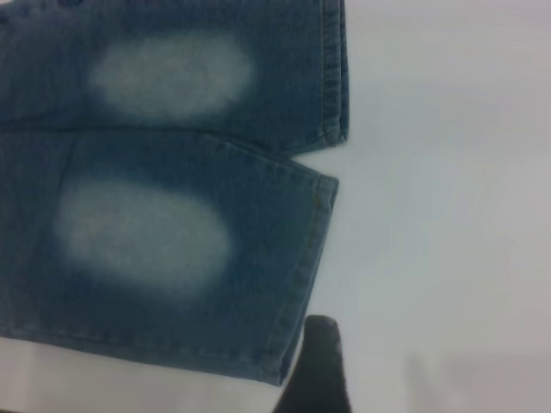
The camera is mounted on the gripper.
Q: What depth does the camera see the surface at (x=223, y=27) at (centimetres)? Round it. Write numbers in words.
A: Fifty-seven centimetres
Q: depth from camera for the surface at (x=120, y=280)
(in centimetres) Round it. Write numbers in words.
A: Fifty-one centimetres
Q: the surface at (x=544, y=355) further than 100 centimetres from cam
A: Nope
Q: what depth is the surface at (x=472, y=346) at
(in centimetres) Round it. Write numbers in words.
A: Forty-four centimetres
